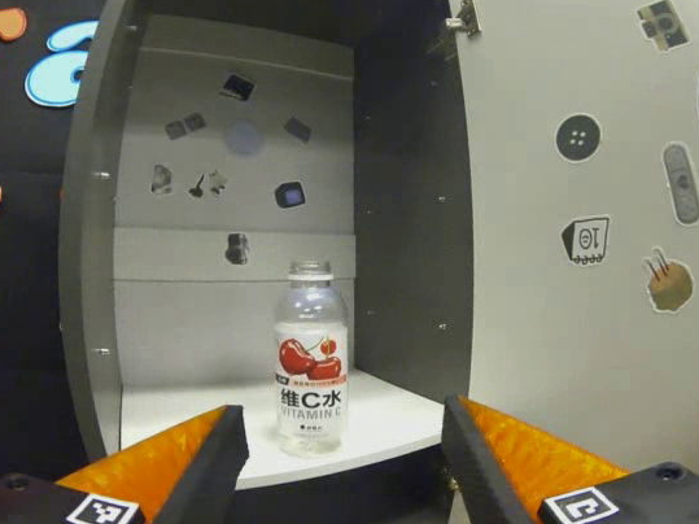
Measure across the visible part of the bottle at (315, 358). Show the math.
True span ~ 6.2 cm
Edge pixels: (276, 358), (349, 358)
Span in the image = 349 - 276 = 73 px
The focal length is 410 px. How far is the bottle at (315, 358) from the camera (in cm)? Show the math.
Distance = focal length * true span / span in the image = 410 * 6.2 / 73 = 34.8 cm
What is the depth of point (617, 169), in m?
0.26
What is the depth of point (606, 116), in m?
0.27
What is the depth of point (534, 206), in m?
0.34
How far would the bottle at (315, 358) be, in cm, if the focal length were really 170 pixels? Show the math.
Distance = focal length * true span / span in the image = 170 * 6.2 / 73 = 14.4 cm
